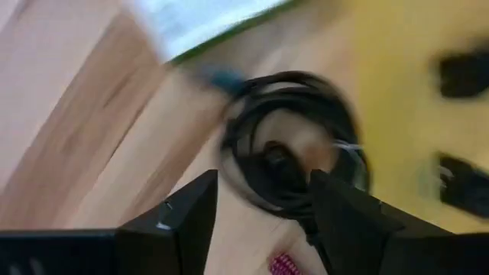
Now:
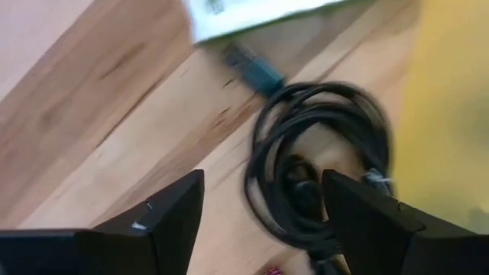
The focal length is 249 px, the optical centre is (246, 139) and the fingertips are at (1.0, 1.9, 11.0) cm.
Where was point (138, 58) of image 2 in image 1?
[128, 86]
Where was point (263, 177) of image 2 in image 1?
[237, 151]
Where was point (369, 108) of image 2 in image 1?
[322, 87]
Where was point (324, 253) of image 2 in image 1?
[314, 220]
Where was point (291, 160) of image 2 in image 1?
[267, 145]
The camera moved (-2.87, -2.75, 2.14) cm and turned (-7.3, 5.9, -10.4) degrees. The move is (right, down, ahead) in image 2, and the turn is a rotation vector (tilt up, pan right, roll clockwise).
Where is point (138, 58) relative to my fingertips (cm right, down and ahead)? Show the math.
In image 1: (128, 86)
Lens distortion: small
Corrected for the turn = (128, 86) rotated by (7.3, -5.9, 10.4) degrees = (105, 22)
Shift in y = 22 - 58 = -36 px
Pixels from centre = 22 - 139 = -117 px
Depth = (focal length × move down - pixels from centre × move ahead) / shift = (249 × (-2.75) - (-117) × 2.14) / (-36) = (-684.75 - (-250.38)) / (-36) = -434.37 / (-36) = 12.1 cm
Right of the camera = (x - centre x) × depth / focal length = (138 - 246) × 12.1 / 249 = -5.2 cm
Down from the camera = (y - centre y) × depth / focal length = (58 - 139) × 12.1 / 249 = -3.9 cm
From the fingertips = (right, down, depth) - fingertips = (-5.2, -3.9, 12.1) - (1.0, 1.9, 11.0) = (-6.2, -5.8, 1.1) cm
Between the fingers? no
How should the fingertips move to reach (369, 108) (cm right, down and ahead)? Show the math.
In image 1: (322, 87)
Lens distortion: small
Corrected for the turn = (322, 87) rotated by (7.3, -5.9, 10.4) degrees = (308, 67)
Shift in x = 308 - 369 = -61 px
Pixels from centre = 308 - 246 = 62 px
Depth = (focal length × move right - pixels from centre × move ahead) / shift = (249 × (-2.87) - 62 × 2.14) / (-61) = (-714.63 - 132.68) / (-61) = -847.31 / (-61) = 13.9 cm
Right of the camera ≈ 7.0 cm
Down from the camera ≈ -1.8 cm
From the fingertips = (right, down, depth) - fingertips = (7.0, -1.8, 13.9) - (1.0, 1.9, 11.0) = (6.0, -3.7, 2.9) cm
Between the fingers? no
